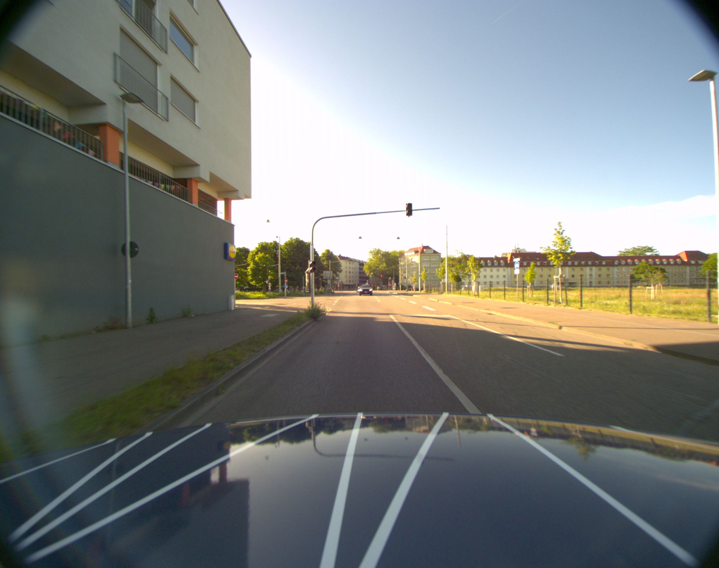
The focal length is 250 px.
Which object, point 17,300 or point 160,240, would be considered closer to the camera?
point 17,300

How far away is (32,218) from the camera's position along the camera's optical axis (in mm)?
6587

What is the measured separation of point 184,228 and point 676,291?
67.4 ft

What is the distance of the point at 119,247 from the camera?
891 cm

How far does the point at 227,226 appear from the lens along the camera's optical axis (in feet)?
52.2

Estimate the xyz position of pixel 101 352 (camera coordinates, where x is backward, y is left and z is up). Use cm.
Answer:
(-620, 638, -162)

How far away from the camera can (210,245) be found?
14.2 m

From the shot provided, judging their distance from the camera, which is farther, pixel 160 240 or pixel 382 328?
pixel 160 240

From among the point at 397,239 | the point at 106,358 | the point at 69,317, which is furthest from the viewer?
the point at 397,239

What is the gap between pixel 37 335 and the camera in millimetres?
6654

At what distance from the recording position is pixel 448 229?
36996 mm

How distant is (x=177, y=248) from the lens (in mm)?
11642

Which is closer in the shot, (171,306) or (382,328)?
(382,328)

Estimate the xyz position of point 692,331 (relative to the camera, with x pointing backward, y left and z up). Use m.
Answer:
(-8.21, -10.79, -1.45)

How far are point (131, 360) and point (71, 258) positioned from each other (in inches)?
182

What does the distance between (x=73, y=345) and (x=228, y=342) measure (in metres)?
3.95

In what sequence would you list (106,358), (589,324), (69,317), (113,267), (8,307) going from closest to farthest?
(106,358)
(8,307)
(69,317)
(113,267)
(589,324)

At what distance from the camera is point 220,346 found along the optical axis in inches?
270

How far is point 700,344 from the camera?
660 centimetres

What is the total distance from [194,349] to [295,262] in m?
55.4

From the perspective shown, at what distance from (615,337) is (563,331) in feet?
4.67

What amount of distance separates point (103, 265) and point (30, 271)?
6.13 ft

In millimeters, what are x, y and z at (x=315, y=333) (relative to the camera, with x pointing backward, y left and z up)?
(-9070, 1630, -1682)
